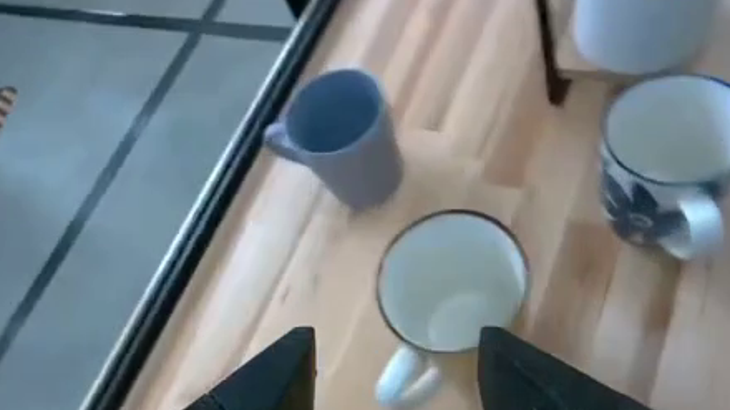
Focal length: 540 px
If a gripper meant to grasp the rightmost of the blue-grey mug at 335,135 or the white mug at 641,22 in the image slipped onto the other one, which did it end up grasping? The blue-grey mug
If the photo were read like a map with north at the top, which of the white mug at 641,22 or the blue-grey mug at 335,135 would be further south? The blue-grey mug
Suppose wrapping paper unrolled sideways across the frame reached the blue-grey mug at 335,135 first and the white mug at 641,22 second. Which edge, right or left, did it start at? Left
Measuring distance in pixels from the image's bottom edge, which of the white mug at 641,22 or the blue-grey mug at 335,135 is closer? The blue-grey mug
